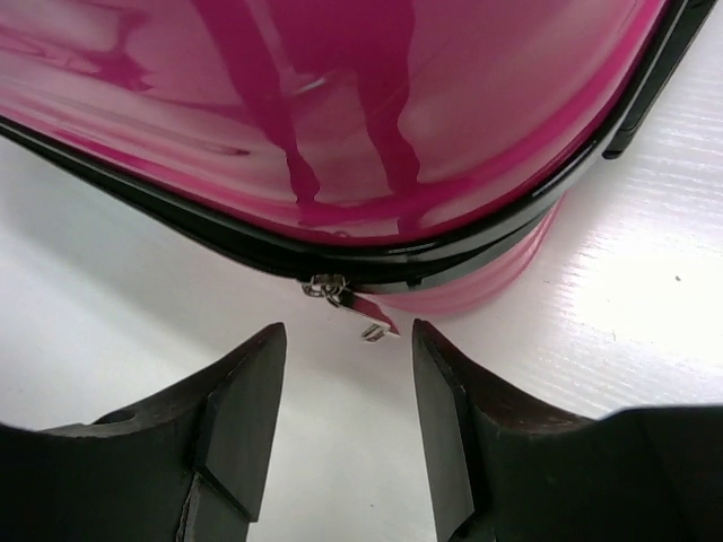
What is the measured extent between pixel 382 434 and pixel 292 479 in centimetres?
5.4

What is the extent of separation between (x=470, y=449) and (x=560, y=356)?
159 millimetres

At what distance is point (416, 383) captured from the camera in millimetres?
137

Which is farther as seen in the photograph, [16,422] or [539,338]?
[16,422]

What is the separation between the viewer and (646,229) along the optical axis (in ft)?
0.69

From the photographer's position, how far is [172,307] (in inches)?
11.35

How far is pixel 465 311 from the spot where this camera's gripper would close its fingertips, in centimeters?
9.8

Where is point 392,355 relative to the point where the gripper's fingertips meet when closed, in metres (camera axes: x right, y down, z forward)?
(0.023, 0.027, 0.084)

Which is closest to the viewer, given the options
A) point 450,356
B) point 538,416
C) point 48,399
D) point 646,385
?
point 538,416

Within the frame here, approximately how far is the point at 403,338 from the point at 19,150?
38.4 centimetres

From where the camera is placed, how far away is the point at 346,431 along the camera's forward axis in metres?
0.23

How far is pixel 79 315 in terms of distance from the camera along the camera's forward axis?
31.2 cm

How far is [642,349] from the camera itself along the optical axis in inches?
7.72

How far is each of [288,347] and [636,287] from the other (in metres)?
0.18

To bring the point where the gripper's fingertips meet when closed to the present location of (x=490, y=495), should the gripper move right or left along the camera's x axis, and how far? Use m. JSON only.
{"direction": "right", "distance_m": 0.023}

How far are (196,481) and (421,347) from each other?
0.07 metres

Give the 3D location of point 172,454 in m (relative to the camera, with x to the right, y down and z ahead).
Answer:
(-0.026, 0.026, 0.062)

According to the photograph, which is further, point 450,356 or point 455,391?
point 450,356

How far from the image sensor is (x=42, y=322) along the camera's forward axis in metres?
0.32

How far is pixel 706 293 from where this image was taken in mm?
194

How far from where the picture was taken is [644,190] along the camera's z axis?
0.21 meters

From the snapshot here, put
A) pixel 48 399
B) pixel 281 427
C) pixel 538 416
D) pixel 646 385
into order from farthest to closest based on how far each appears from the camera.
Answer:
1. pixel 48 399
2. pixel 281 427
3. pixel 646 385
4. pixel 538 416

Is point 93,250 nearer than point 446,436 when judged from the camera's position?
No

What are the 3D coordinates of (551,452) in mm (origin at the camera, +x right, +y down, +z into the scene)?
(19, 18, 42)

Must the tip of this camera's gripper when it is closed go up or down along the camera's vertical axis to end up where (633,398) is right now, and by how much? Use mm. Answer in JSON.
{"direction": "down", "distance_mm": 38}

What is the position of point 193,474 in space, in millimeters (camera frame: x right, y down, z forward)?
(-26, 33, 70)

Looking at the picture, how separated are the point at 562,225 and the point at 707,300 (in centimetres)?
7.0
